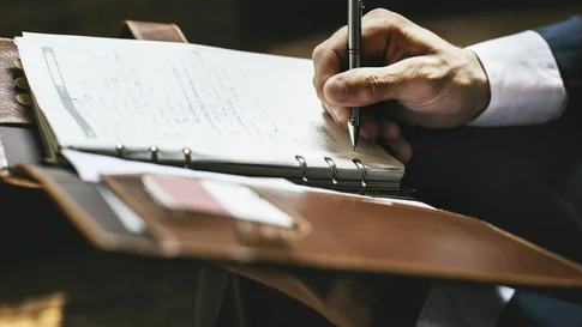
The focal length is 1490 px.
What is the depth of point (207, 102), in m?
0.883
